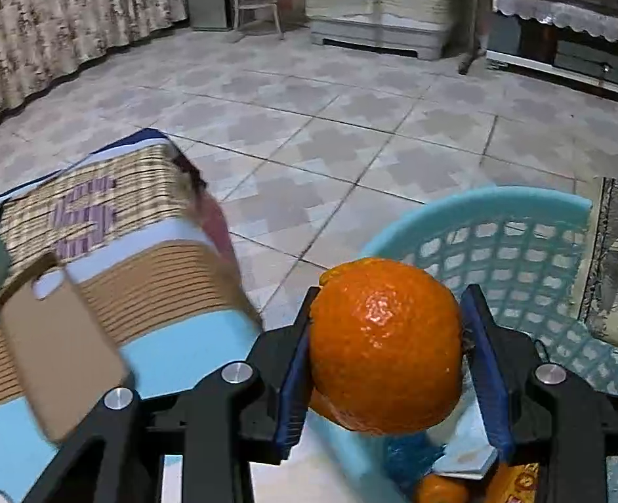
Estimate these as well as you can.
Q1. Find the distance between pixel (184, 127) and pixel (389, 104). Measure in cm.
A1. 79.3 cm

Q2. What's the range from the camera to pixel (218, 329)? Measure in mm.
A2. 234 mm

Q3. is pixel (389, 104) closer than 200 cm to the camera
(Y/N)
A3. Y

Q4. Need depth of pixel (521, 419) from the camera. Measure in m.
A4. 0.063 m

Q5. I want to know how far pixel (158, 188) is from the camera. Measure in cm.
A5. 33.8 cm

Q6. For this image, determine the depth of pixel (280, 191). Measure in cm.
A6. 111.6 cm

